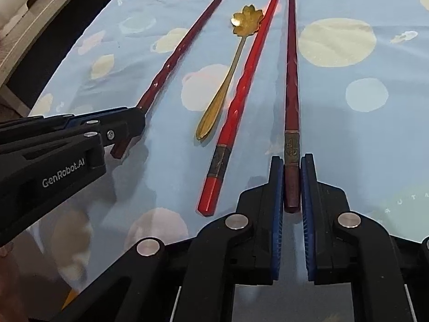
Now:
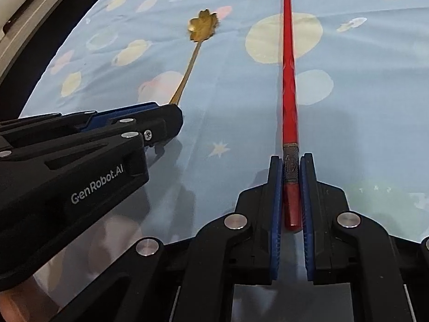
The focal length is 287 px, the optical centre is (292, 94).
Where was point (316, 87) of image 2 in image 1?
[372, 95]
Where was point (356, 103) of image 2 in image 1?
[410, 114]
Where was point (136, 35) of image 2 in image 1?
[177, 22]
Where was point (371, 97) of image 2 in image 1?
[423, 109]
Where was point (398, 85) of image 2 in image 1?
out of view
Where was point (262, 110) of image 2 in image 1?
[318, 113]
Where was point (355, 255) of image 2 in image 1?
on the gripper
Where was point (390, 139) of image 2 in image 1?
out of view
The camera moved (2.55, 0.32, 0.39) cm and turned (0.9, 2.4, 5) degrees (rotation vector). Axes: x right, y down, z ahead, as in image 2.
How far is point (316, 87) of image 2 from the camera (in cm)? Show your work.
Match in image 1: (372, 95)
Lens distortion: small
Corrected for the turn = (372, 95) rotated by (-0.9, -2.4, -5) degrees = (359, 93)
Disparity in x = 359 − 316 = 43 px
Pixels from centre = 359 − 292 = 67 px
Depth = (focal length × move right − pixels from centre × move ahead) / disparity = (287 × 2.55 − 67 × 0.39) / 43 = (731.85 − 26.13) / 43 = 705.72 / 43 = 16.4 cm
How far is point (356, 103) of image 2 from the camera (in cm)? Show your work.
Match in image 1: (410, 114)
Lens distortion: too large to triangulate
Depth ≈ 14.4 cm
